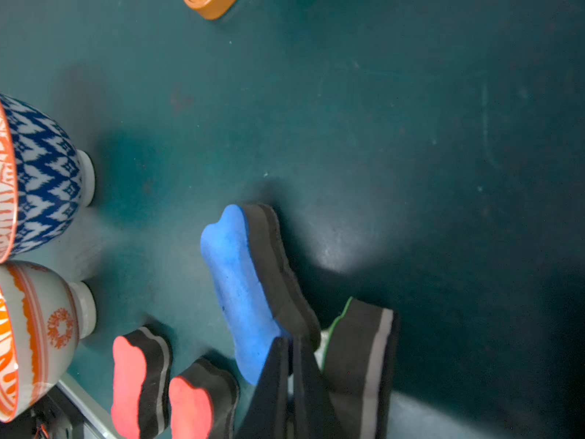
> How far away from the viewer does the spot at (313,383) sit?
71 millimeters
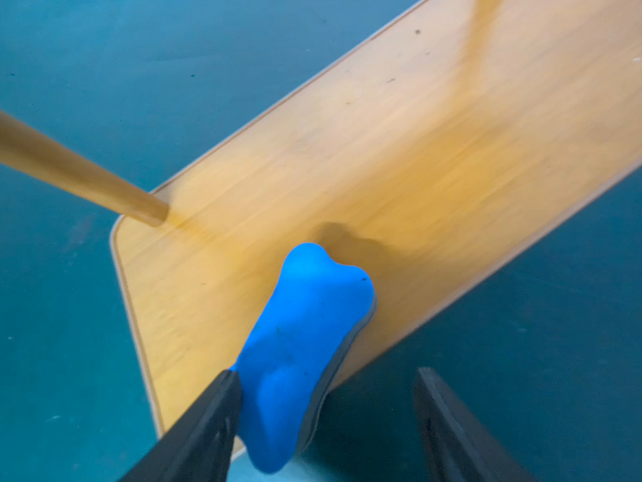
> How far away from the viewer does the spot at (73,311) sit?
158 millimeters
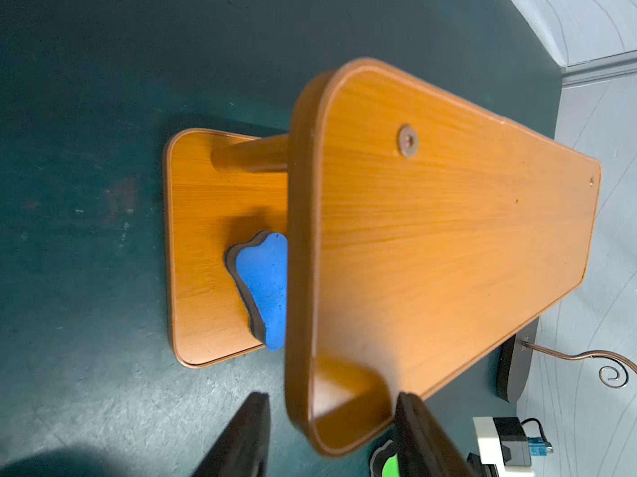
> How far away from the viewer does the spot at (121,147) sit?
161 millimeters
